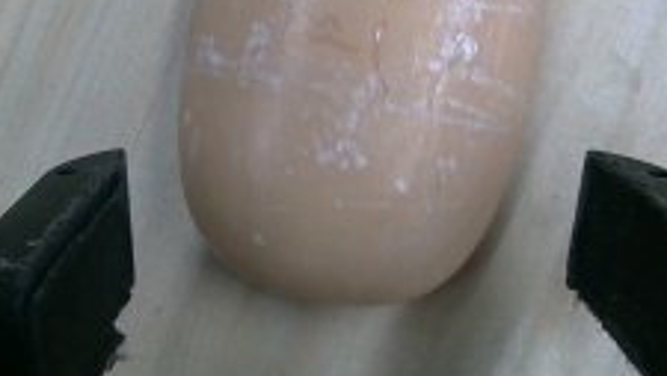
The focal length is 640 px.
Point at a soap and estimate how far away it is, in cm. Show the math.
Position in the image: (366, 39)
Edges: (195, 6), (531, 79)
Size in pixels = sqrt((531 - 195)**2 + (79 - 6)**2) = 344 px
Real size ~ 5.6 cm
Distance = focal length * real size / size in pixels = 640 * 5.6 / 344 = 10.4 cm
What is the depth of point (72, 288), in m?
0.074
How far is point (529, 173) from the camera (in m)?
0.121
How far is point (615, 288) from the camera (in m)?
0.086
